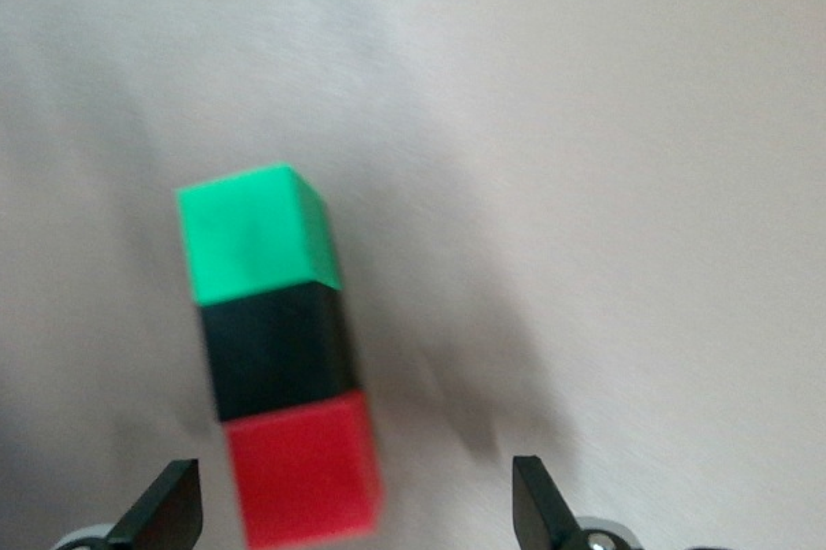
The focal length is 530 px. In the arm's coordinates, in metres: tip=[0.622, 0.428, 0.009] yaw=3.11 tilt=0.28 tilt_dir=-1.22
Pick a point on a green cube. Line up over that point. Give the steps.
Green cube: at (256, 234)
Going straight down, the gripper lands at: (356, 467)
Error right in the picture ~ -0.022 m
Error up in the picture ~ 0.067 m
Picture right, in the arm's axes = (cos(yaw), sin(yaw)) = (cos(3.11), sin(3.11)) = (-1.000, 0.032)
Picture up, in the arm's axes = (-sin(yaw), cos(yaw)) = (-0.032, -1.000)
Move = error right * picture right + error up * picture up = -0.022 * (-1.000, 0.032) + 0.067 * (-0.032, -1.000) = (0.020, -0.068) m
Goal = tip + move = (0.622, 0.428) + (0.020, -0.068) = (0.642, 0.360) m
Length of the move = sqrt(0.020**2 + (-0.068)**2) = 0.071 m
Lined up before moving (within 0.02 m)? 0.071 >= 0.02, so no
